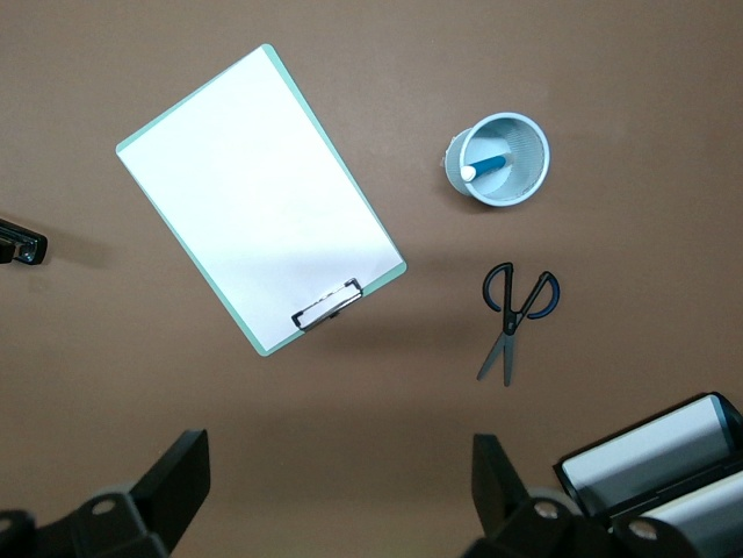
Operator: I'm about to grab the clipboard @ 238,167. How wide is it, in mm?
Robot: It measures about 220 mm.
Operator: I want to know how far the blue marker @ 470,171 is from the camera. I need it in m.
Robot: Roughly 0.434 m.
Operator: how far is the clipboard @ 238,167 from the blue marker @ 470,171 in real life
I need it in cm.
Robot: Roughly 27.4 cm.
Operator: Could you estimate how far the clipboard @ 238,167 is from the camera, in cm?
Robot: 53.1 cm.
